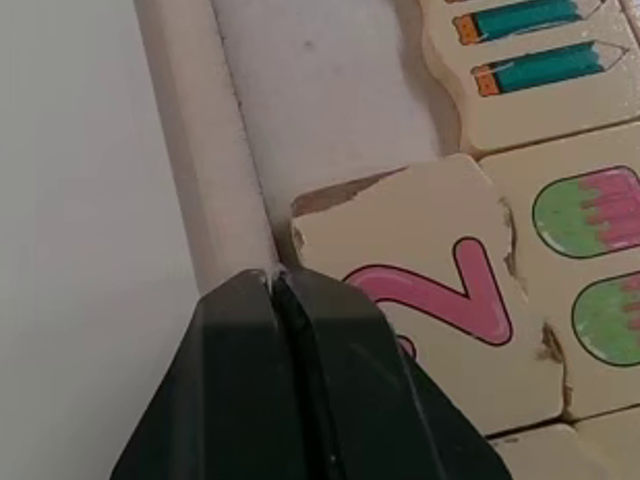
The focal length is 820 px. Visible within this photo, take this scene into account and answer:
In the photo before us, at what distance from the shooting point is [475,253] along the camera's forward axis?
0.110 metres

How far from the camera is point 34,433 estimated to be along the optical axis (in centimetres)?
10.2

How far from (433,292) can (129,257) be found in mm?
41

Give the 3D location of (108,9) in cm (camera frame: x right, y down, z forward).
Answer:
(-3.2, -3.5, 12.1)

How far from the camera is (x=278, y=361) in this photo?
0.074m

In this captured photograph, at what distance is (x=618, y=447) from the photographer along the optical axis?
103mm

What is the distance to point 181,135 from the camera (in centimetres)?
11.5

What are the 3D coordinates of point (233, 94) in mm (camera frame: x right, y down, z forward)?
(-13, -21, 117)

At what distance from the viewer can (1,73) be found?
0.383 feet

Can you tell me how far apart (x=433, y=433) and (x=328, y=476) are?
11 millimetres

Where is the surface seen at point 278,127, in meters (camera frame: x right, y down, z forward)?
(-0.006, -0.016, 0.116)

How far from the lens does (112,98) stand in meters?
0.117

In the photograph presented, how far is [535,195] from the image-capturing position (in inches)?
4.42

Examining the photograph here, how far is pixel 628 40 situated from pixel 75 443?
94mm

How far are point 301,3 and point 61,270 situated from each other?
0.175 feet

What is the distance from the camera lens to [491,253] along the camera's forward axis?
0.110 meters

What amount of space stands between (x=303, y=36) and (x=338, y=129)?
0.016m
